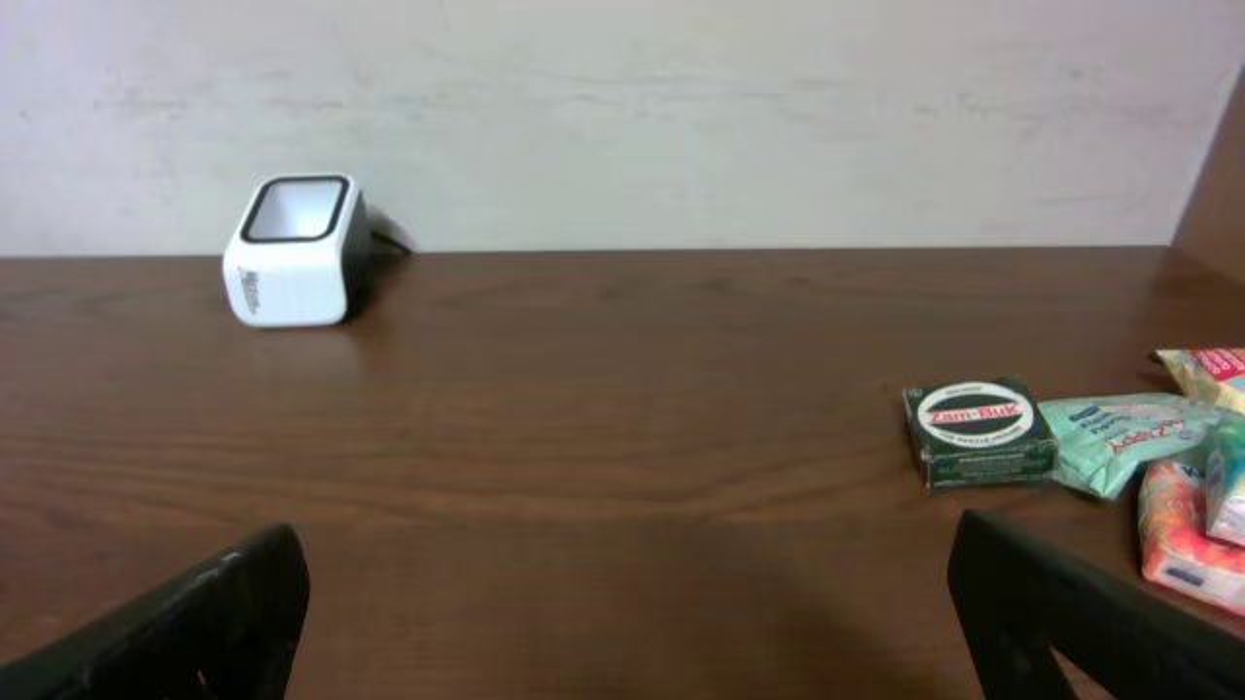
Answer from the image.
In a left-right mirrored copy of this photo, which side shows the dark green Zam-Buk box seen at x=983, y=440, right or left? left
In a 1x2 grid whose cells are indexed by decreasing x, which cell contains the packet seen at x=1117, y=430, column 1 or column 0? column 0
For the slowest grab of the dark green Zam-Buk box seen at x=983, y=440, should the gripper parked at the right or left edge of the picture be used? left
